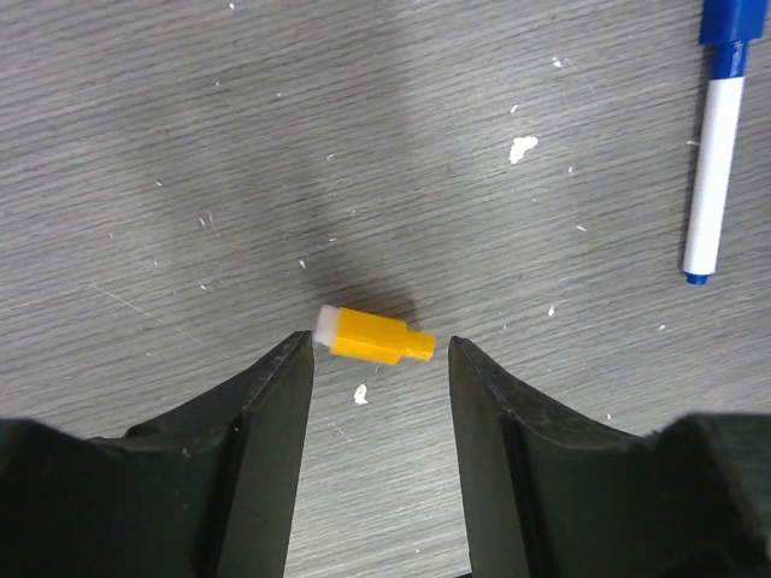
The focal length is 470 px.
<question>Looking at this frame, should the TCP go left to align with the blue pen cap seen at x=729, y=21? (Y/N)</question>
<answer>N</answer>
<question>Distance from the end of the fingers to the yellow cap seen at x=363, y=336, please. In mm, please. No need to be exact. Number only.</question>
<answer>9</answer>
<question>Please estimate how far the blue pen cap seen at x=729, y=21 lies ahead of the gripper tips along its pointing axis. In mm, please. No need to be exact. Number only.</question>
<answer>70</answer>
